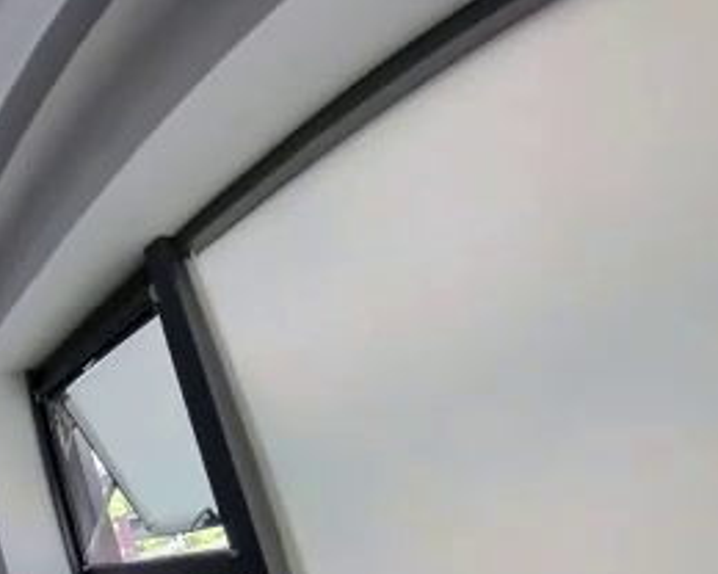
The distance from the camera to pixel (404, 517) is 79.9 centimeters.
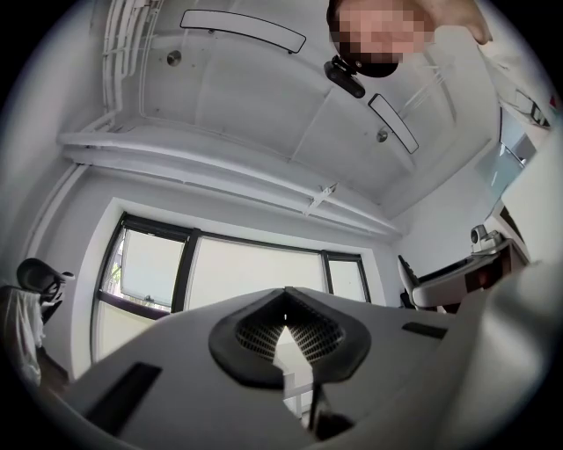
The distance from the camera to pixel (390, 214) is 270.5 centimeters.
